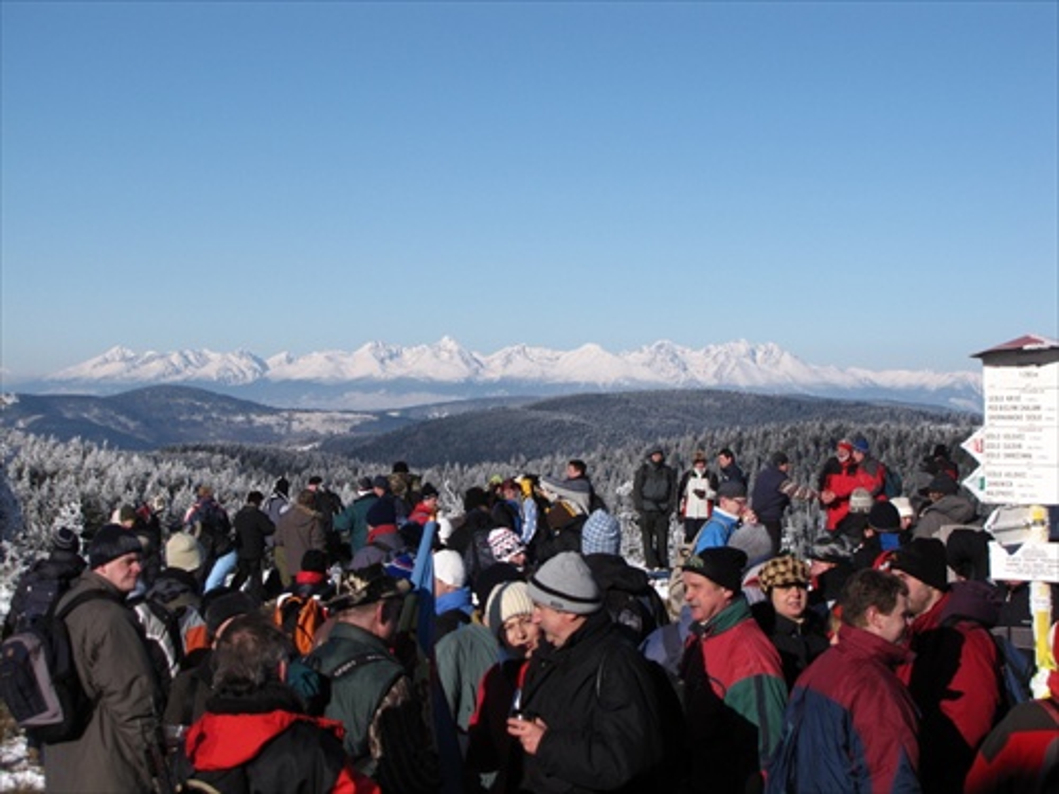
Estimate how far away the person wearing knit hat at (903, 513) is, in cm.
1379.7
